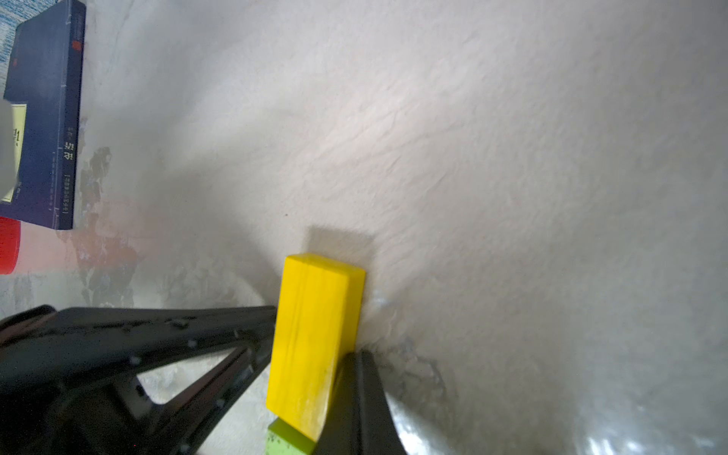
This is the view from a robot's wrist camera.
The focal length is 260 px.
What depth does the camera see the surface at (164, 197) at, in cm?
16.3 cm

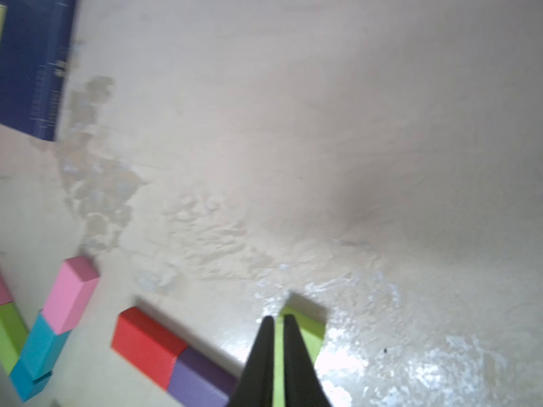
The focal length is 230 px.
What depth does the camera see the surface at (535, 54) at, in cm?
10.8 cm

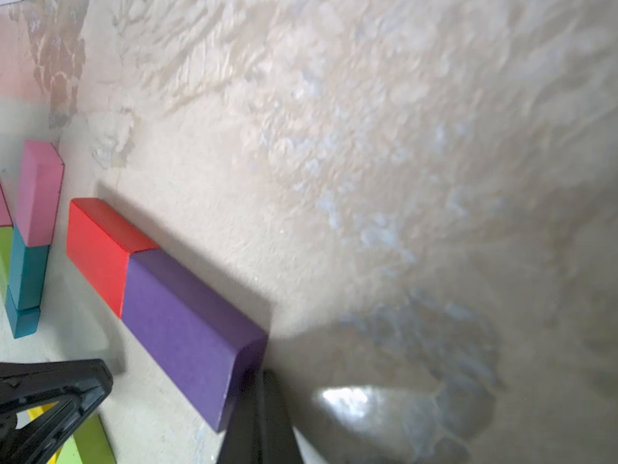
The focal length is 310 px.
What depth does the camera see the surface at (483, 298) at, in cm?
6.9 cm

